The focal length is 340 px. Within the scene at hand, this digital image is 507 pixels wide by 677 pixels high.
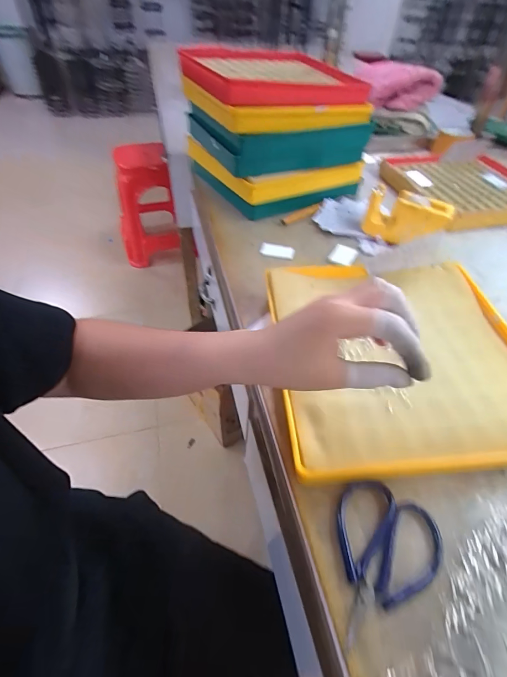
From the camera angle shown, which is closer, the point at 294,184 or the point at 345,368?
the point at 345,368

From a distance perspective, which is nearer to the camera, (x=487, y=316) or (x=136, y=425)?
(x=487, y=316)

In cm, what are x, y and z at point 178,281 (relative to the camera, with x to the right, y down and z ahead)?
(-41.4, -31.3, 191.5)

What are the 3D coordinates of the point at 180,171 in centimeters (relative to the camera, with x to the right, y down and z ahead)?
(-17.8, -40.7, 84.6)

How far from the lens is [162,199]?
1806mm

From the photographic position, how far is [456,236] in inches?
23.79

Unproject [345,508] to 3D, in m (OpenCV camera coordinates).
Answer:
(0.077, 0.143, 0.289)

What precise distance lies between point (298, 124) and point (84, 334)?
47.9cm

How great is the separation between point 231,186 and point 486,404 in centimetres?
50.4

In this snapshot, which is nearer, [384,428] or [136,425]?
[384,428]

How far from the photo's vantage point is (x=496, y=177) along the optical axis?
2.427 feet

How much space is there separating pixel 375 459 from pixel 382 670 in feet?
0.45

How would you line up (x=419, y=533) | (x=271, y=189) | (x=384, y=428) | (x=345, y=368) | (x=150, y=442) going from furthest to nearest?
(x=150, y=442) > (x=271, y=189) > (x=384, y=428) > (x=419, y=533) > (x=345, y=368)

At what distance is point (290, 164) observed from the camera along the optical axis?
59.1 centimetres

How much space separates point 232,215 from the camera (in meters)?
0.65

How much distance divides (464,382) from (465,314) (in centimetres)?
9.4

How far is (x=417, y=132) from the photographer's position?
0.91 m

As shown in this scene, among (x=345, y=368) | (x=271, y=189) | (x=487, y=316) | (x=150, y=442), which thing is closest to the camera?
(x=345, y=368)

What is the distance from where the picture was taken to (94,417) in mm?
1102

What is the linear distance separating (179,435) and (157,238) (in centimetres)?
106.6

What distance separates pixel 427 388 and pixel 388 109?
0.88 meters

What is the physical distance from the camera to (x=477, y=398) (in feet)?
1.11

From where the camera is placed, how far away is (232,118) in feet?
1.71
